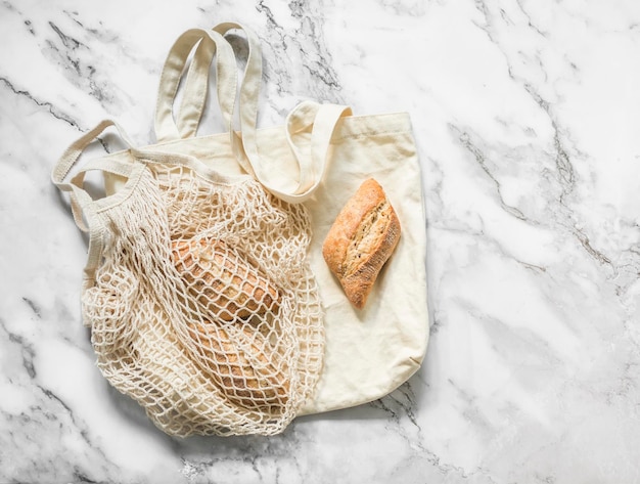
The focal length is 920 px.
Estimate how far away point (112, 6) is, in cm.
117.5
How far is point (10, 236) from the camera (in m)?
1.15
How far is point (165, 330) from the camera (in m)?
1.11
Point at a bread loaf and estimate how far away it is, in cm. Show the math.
Location: (362, 240)
Edge pixels: (349, 300), (375, 181)
Size in the image = √((375 - 349)² + (300 - 181)²) = 122 px
Real size ≈ 14.5 cm
Distance from the camera = focal length × real size / size in the image = 920 × 14.5 / 122 = 109.3 cm
